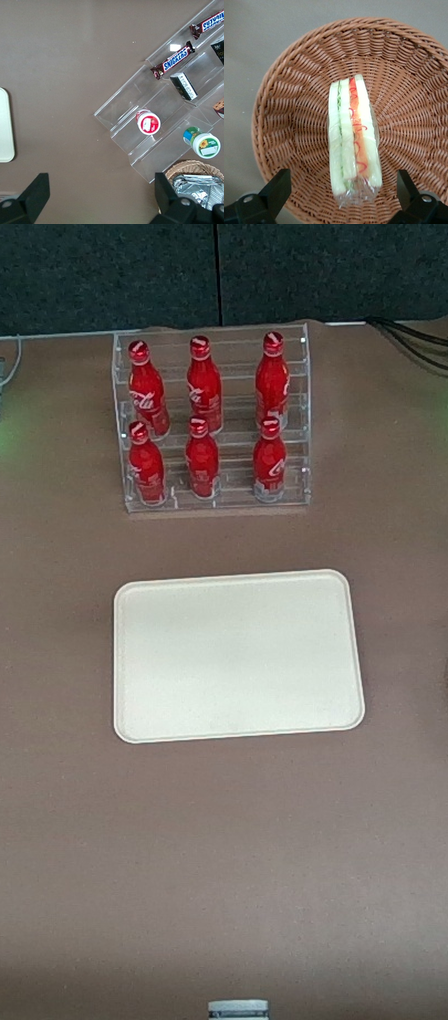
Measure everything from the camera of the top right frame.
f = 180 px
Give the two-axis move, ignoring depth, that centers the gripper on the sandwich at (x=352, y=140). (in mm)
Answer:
6 mm to the right and 24 mm up
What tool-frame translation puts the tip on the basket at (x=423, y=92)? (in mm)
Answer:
108 mm to the right, 66 mm up and 116 mm forward
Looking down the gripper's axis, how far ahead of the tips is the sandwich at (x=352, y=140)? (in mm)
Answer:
18 mm
